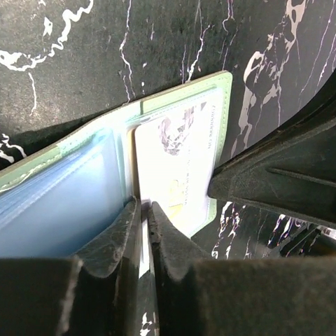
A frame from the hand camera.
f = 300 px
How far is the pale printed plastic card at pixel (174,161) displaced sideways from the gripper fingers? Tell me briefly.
Should be 0.6 inches to the right.

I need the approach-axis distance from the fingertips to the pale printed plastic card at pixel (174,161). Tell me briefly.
0.8 inches forward.

